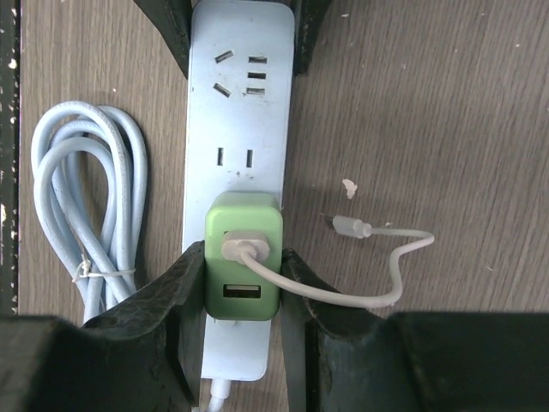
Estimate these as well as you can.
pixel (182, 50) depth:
6.0 inches
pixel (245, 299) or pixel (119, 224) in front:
Pixel (245, 299)
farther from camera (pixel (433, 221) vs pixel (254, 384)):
Pixel (254, 384)
